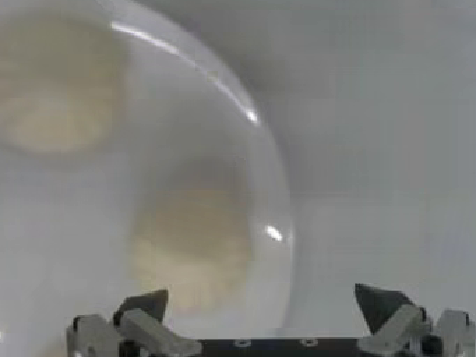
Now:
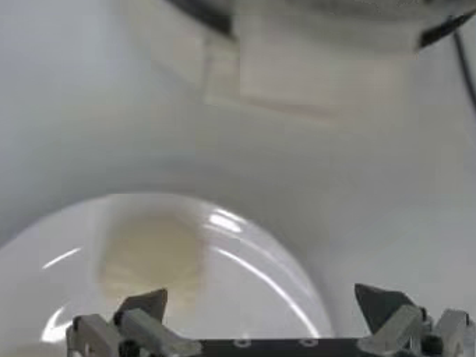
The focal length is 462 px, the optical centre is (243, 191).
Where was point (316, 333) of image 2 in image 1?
[265, 178]
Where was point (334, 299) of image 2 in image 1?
[285, 144]
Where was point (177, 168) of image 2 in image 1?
out of view
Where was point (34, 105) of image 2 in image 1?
out of view
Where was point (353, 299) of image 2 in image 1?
[308, 145]
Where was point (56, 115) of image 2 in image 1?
out of view
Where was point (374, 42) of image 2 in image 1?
out of view
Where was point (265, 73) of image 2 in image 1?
out of view
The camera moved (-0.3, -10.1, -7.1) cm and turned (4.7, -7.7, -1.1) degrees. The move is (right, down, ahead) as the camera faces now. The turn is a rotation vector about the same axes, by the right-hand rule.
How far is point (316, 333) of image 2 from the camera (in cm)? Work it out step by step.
Same point in image 1: (265, 178)
Lens distortion: small
Without the rotation = (265, 178) rotated by (-4.7, 7.7, 1.1) degrees = (328, 217)
Parallax in y = 217 - 333 = -116 px
Pixels from centre = 217 - 191 = 26 px
Depth = (focal length · move down - pixels from centre · move ahead) / parallax = (462 · (-10.1) - 26 · (-7.1)) / (-116) = (-4666.2 - (-184.6)) / (-116) = -4481.6 / (-116) = 38.6 cm
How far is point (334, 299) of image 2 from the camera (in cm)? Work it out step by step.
Same point in image 1: (285, 144)
Lens distortion: small
Without the rotation = (285, 144) rotated by (-4.7, 7.7, 1.1) degrees = (349, 183)
Parallax in y = 183 - 299 = -116 px
Pixels from centre = 183 - 191 = -8 px
Depth = (focal length · move down - pixels from centre · move ahead) / parallax = (462 · (-10.1) - (-8) · (-7.1)) / (-116) = (-4666.2 - 56.8) / (-116) = -4723 / (-116) = 40.7 cm
